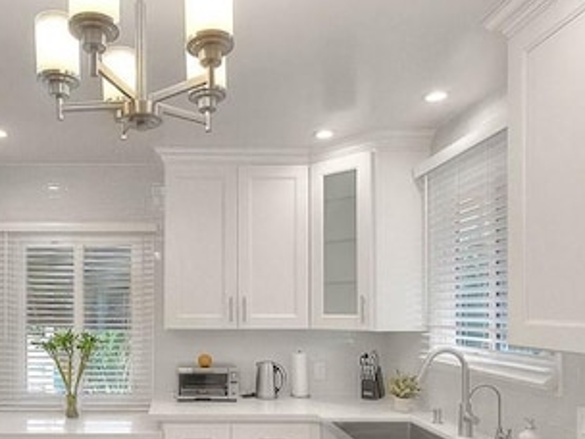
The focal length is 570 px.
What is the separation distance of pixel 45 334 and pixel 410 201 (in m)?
2.54

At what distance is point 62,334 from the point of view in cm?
362

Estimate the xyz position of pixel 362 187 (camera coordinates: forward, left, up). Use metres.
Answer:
(3.58, -0.38, 0.17)

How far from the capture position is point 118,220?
12.8 ft

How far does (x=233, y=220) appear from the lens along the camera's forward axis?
3.65 meters

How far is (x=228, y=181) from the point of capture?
367cm

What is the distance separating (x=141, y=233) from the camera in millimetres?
3938

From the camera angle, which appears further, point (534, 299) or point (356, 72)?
point (356, 72)

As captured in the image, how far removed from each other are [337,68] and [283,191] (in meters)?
1.28

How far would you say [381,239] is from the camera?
350cm

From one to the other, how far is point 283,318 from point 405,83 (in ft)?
5.12

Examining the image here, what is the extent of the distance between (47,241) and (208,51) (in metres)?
3.03

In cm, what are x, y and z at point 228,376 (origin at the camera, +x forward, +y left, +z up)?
(355, 41, -100)

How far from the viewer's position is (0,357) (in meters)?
3.64

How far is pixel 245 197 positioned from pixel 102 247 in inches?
43.2

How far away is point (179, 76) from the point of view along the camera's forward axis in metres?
2.45

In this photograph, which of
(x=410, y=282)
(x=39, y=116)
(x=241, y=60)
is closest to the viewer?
(x=241, y=60)

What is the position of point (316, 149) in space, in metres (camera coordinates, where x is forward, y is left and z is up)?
(3.78, -0.12, 0.43)

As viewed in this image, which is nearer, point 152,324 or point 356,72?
point 356,72

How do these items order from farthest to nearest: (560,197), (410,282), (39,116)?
(410,282), (39,116), (560,197)

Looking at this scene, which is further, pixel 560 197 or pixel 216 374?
pixel 216 374

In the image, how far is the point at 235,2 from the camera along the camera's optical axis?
193cm

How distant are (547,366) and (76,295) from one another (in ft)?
9.33
